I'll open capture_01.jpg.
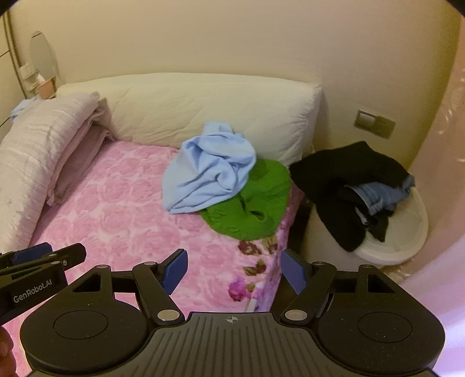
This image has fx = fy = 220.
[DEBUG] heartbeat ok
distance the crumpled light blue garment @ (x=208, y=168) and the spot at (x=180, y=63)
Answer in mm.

Approximately 545 mm

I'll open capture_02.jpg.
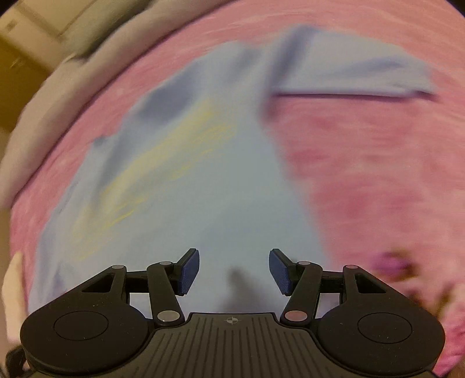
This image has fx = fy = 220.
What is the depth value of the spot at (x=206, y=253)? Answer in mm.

Approximately 202 mm

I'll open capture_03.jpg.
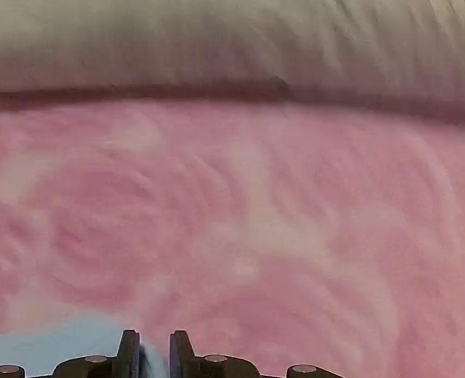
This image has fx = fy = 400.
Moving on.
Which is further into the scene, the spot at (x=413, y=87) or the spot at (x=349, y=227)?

The spot at (x=413, y=87)

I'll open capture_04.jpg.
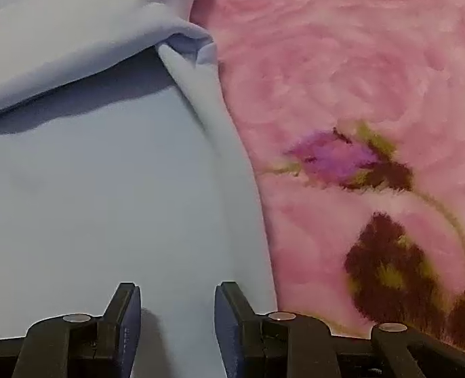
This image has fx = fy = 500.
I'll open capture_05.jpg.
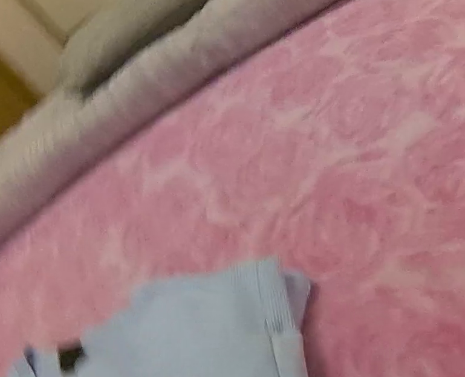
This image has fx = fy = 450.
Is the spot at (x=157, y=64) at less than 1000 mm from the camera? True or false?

True

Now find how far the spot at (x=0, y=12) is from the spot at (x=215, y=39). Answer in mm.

Approximately 1784 mm

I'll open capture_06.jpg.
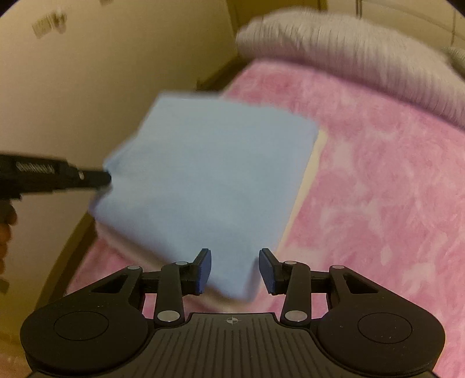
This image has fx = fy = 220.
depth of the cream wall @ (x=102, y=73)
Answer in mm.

Approximately 767 mm

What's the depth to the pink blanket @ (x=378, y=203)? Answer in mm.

Approximately 223 mm

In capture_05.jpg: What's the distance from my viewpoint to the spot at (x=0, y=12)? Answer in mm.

Approximately 1909 mm

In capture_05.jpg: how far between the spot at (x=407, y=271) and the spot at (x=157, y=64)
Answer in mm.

Approximately 589 mm

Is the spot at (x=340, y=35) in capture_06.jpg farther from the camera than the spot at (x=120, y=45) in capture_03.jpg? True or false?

True

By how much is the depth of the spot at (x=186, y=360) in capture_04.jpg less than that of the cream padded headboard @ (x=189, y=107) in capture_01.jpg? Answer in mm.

565 mm

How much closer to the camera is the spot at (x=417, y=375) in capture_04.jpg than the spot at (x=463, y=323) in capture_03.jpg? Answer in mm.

91 mm

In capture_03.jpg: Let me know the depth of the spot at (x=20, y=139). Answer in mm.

Approximately 262 mm

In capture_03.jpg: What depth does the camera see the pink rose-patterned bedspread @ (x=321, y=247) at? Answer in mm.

Approximately 196 mm

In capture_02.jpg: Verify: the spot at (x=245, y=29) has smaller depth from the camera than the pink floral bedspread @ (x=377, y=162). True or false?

False

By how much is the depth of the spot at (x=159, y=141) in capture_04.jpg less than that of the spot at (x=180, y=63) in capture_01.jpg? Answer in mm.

551 mm

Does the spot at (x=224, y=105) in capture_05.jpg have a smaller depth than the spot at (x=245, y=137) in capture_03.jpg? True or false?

False

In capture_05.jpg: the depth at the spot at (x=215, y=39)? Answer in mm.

Approximately 695 mm

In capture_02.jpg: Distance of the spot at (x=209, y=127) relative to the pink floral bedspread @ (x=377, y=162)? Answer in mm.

Approximately 187 mm

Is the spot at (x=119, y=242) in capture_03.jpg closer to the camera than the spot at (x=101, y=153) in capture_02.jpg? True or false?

True

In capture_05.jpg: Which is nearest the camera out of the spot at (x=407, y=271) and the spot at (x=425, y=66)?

The spot at (x=407, y=271)

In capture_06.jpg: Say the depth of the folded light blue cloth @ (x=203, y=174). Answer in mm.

Approximately 212 mm

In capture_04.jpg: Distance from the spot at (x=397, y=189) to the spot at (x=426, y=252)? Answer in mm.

Approximately 29 mm

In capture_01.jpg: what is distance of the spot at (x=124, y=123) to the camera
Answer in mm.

Approximately 821 mm

